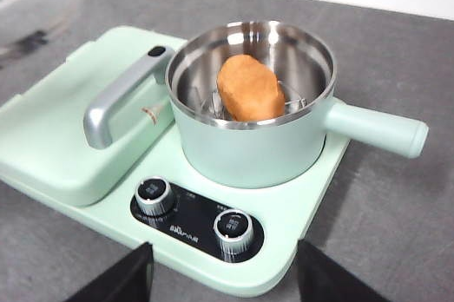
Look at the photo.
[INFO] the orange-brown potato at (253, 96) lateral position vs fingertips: 2.7 centimetres right.
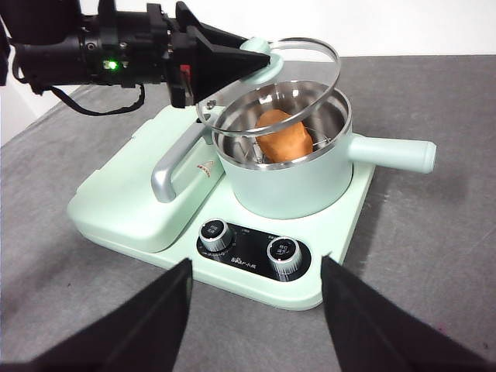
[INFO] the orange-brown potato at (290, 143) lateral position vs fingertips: 3.8 centimetres right.
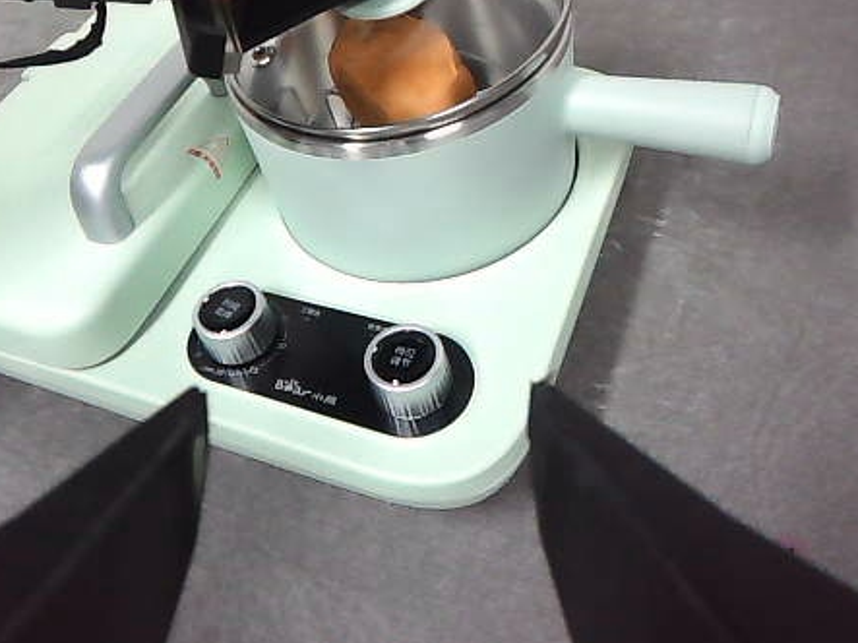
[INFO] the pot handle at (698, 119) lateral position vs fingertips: 13.2 centimetres right.
